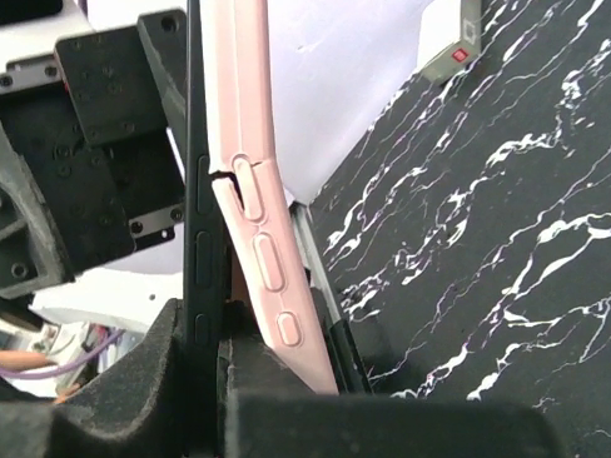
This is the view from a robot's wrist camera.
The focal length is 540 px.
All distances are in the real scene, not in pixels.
d(the spot at pixel (511,205), the spot at pixel (78,175)):
328 mm
d(the spot at pixel (238,357), the spot at pixel (566,398)):
284 mm
d(the spot at pixel (64,287), the spot at pixel (390,381)):
325 mm
larger camera distance the spot at pixel (390,381) or the spot at pixel (238,357):
the spot at pixel (390,381)
the spot at pixel (342,120) depth estimate:
728 mm
the spot at pixel (511,205) depth from viewpoint:
436 mm
